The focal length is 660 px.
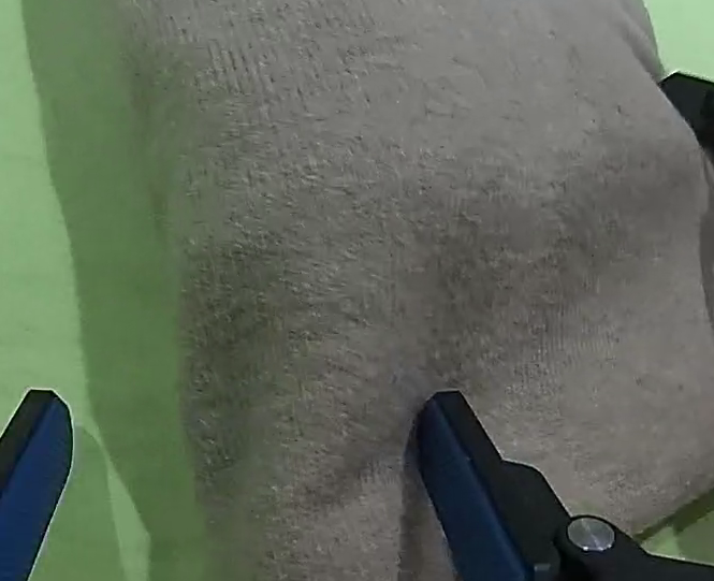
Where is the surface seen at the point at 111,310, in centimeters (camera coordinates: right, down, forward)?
(-5.4, 0.5, 13.9)

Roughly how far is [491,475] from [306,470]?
2.7cm

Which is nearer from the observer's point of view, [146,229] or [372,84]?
[372,84]

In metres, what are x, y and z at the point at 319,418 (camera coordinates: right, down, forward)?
(-0.005, 0.019, 0.099)

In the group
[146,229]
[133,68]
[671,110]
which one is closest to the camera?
[133,68]

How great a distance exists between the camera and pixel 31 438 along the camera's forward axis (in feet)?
0.308

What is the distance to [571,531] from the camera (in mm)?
81

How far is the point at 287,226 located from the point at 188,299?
0.068 ft

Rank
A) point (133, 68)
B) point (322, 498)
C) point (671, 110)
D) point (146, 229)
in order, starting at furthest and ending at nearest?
point (671, 110) > point (146, 229) > point (133, 68) > point (322, 498)

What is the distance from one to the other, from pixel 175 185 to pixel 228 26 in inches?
1.28

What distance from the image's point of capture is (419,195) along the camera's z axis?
0.110 metres

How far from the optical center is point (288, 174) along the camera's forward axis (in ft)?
0.343

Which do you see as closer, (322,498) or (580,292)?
(322,498)

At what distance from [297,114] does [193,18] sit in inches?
1.29

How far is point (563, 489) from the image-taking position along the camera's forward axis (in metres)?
0.134

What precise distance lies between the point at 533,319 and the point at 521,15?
2.76 inches

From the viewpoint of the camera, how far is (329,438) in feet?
0.326

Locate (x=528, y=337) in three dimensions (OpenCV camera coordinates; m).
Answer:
(0.035, 0.010, 0.131)

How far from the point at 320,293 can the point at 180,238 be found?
27mm

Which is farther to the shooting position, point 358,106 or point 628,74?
point 628,74

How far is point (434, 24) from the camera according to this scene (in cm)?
12.4

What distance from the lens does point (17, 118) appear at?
149 millimetres

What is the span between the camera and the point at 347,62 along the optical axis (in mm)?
113
